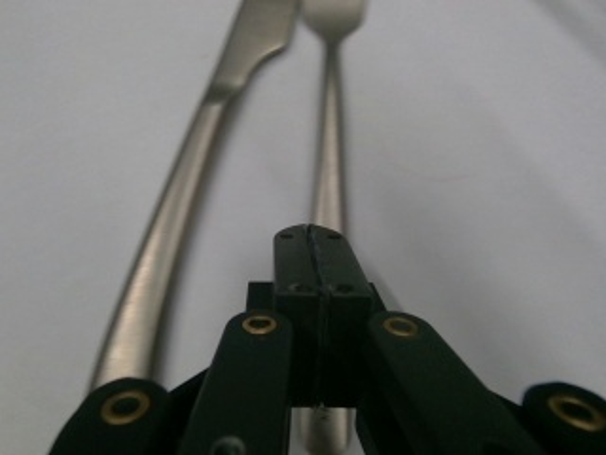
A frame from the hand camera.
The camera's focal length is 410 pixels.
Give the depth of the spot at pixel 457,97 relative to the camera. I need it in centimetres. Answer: 14.0
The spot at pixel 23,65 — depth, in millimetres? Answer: 141
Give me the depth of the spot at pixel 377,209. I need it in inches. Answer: 4.9
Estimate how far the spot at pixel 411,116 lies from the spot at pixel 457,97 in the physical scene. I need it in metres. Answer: 0.017
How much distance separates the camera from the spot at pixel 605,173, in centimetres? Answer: 13.1
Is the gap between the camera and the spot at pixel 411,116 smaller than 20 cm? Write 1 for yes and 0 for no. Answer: 1
